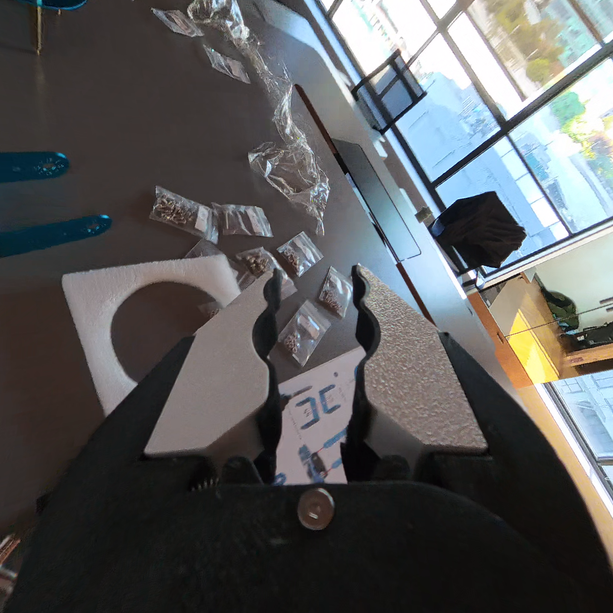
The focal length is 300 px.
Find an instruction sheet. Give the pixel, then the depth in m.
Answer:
(319,405), 0.296 m

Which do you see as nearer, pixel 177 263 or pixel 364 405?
pixel 364 405

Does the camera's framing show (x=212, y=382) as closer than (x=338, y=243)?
Yes

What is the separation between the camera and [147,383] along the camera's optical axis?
8.1cm

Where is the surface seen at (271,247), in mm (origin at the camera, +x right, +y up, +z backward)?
(-38, 68, -342)

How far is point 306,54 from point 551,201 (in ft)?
10.205

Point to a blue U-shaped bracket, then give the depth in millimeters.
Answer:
(13, 168), 210 millimeters

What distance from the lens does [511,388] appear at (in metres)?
0.575

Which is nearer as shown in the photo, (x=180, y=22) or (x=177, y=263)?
(x=177, y=263)

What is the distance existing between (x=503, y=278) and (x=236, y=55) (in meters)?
2.787

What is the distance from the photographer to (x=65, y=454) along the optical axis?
0.599 feet

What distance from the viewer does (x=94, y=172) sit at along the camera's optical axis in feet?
0.836

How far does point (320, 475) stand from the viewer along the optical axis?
26.4cm

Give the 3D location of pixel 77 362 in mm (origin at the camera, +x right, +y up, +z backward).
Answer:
(-145, -35, -202)

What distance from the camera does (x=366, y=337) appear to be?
0.344 ft

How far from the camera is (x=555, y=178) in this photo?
8.566 ft

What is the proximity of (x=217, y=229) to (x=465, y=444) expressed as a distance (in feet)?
0.956

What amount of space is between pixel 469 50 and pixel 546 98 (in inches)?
35.16

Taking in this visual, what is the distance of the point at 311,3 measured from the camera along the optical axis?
3.468 metres
